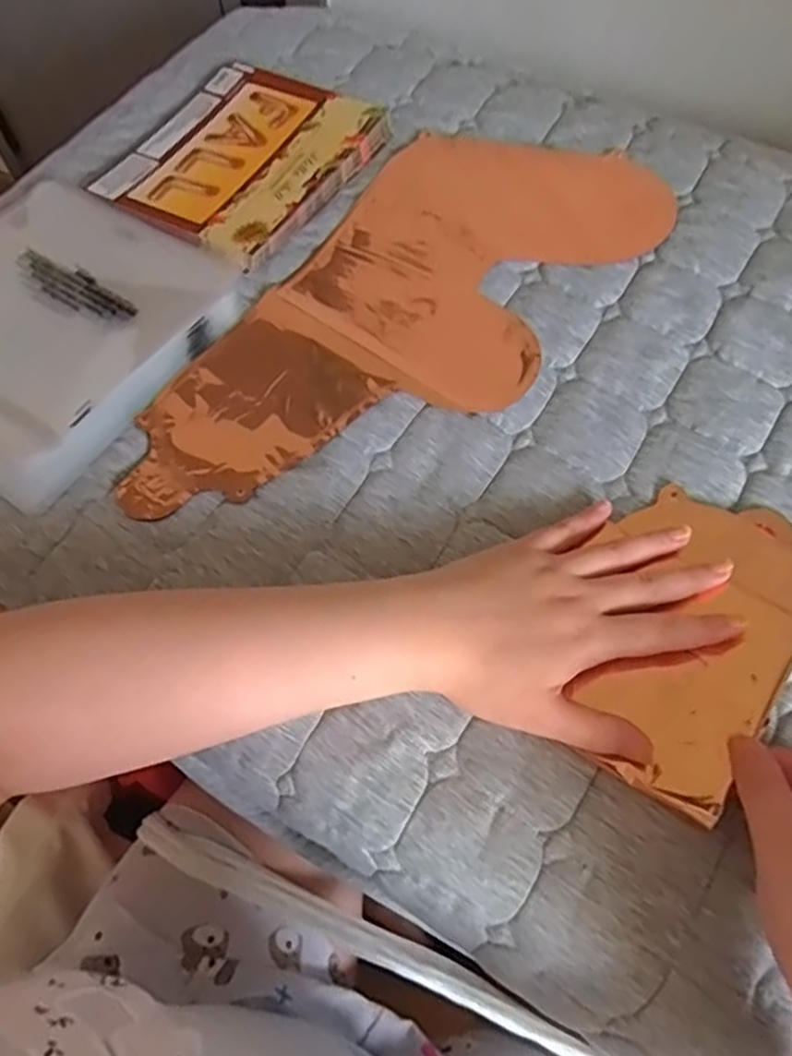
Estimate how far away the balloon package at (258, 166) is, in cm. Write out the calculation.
Edge pixels: (89, 187), (387, 120)
True size ~ 25.2 cm
Size in the image = sqrt((387 - 89)**2 + (187 - 120)**2) = 305 px
Focal length ~ 700 px
Distance from the camera = focal length * true size / size in the image = 700 * 25.2 / 305 = 57.8 cm
